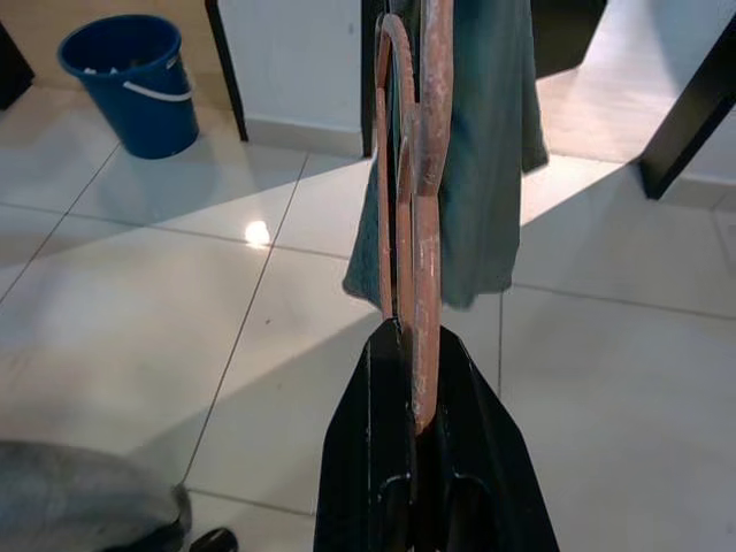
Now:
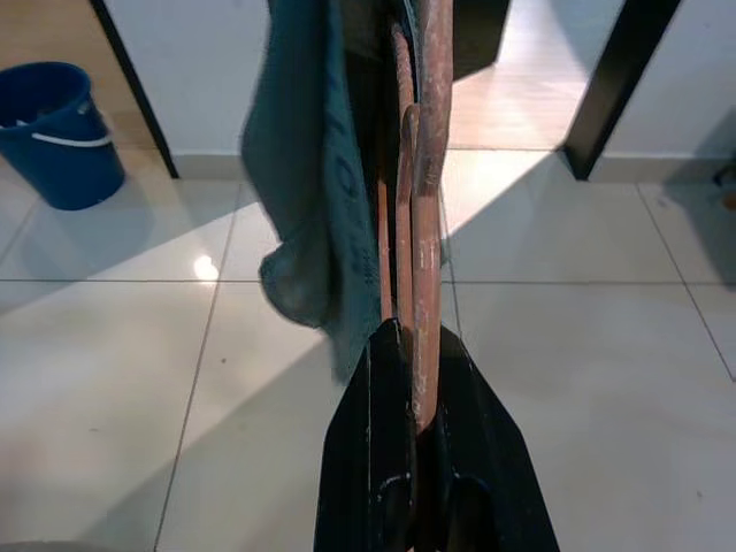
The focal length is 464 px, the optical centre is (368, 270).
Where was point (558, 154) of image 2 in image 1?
[632, 168]
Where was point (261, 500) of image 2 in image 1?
[284, 459]
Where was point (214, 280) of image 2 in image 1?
[268, 244]
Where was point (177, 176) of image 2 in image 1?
[247, 139]
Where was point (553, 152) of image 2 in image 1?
[627, 165]
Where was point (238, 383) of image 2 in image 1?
[278, 346]
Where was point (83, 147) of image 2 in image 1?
[165, 101]
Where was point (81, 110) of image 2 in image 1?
[168, 65]
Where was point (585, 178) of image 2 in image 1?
[657, 197]
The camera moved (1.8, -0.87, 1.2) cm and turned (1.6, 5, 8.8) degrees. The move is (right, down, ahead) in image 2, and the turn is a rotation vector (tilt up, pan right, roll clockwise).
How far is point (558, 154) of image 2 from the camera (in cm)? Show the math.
In image 1: (632, 168)
Lens distortion: small
Without the rotation = (632, 168) rotated by (-1.6, -5, -8.8) degrees = (563, 151)
Disparity in x = 563 - 558 = 5 px, too small to triangulate
Estimated depth ~ 123.2 cm
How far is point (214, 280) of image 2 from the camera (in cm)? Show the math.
In image 1: (268, 244)
Lens distortion: small
Without the rotation = (268, 244) rotated by (-1.6, -5, -8.8) degrees = (223, 276)
Disparity in x = 223 - 214 = 9 px, too small to triangulate
Estimated depth ~ 104.5 cm
